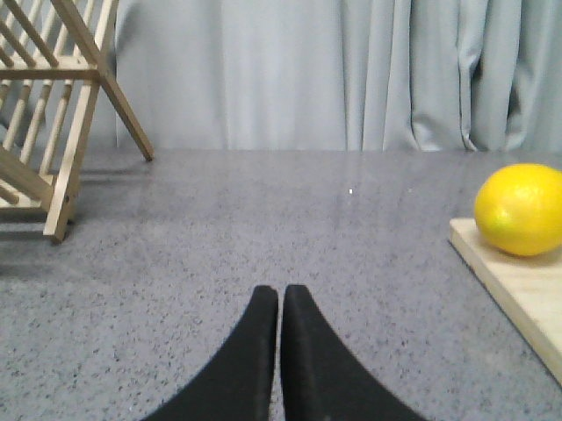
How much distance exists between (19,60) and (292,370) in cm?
49.2

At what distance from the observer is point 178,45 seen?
656 millimetres

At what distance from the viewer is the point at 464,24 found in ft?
2.041

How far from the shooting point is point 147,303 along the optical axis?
0.301 m

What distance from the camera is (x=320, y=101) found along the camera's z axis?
687 millimetres

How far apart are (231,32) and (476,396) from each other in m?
0.584

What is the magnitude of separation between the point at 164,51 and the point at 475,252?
52.7cm

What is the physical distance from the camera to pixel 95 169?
60.4 centimetres

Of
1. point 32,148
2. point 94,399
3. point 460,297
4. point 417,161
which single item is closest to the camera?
point 94,399

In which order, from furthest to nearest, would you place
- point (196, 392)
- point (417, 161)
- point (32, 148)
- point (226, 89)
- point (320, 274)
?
point (226, 89)
point (417, 161)
point (32, 148)
point (320, 274)
point (196, 392)

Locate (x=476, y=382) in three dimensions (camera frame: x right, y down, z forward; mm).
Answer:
(103, 101, 232)

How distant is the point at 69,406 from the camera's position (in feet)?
0.713

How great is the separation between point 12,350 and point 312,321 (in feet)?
0.800

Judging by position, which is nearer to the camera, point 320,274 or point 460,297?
point 460,297

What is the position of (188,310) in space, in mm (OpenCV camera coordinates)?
(-63, 79, 292)

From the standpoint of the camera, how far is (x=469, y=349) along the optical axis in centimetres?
25.6

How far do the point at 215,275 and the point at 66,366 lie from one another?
0.119 metres

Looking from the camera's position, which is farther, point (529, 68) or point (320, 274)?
point (529, 68)

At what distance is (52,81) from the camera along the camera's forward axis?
0.481 metres

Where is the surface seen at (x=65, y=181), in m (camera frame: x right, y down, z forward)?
(-0.198, -0.011, 0.400)

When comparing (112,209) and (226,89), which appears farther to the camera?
(226,89)

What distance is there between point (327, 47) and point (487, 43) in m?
0.234

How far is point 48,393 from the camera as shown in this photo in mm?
225
